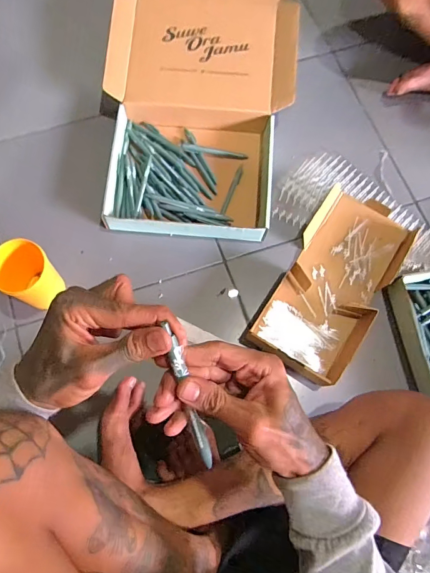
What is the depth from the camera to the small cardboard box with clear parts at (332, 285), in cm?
65.3
